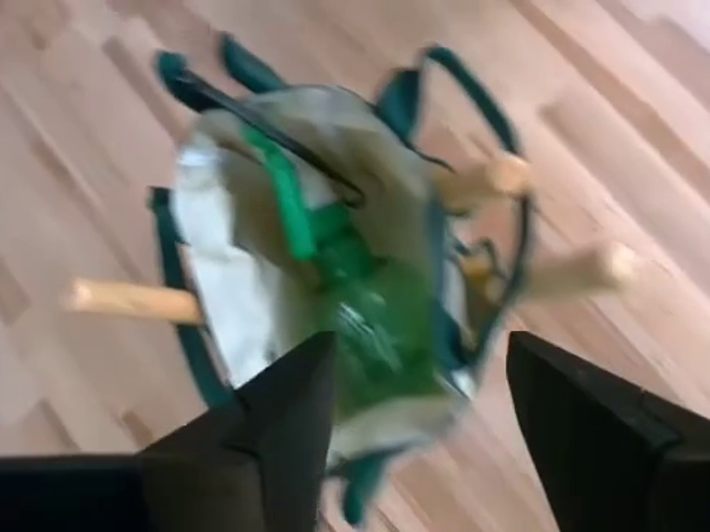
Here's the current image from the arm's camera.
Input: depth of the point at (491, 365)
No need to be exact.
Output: about 34 centimetres
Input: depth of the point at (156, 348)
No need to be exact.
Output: about 39 centimetres
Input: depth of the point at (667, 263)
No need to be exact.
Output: about 32 centimetres
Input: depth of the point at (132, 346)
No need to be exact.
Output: about 40 centimetres
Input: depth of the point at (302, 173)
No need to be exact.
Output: about 26 centimetres
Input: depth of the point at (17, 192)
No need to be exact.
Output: about 43 centimetres
